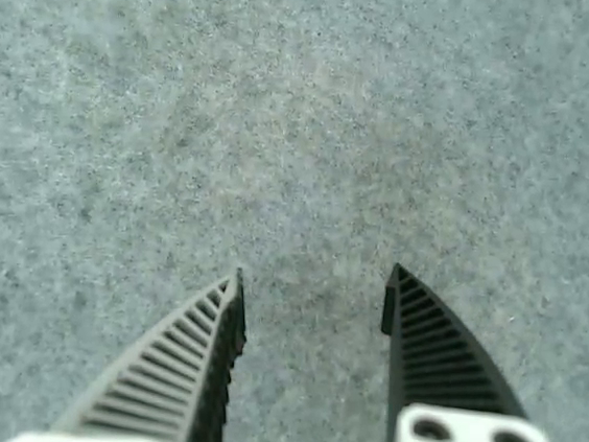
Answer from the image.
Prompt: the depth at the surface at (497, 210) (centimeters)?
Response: 20.9 cm

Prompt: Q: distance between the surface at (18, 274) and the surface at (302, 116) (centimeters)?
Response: 12.3 cm

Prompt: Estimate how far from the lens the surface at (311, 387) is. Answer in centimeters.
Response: 17.7 cm

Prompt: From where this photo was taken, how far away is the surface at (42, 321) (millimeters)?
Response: 166 mm

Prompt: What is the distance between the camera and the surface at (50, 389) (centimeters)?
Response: 16.1 cm

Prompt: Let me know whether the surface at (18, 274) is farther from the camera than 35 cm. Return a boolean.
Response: false

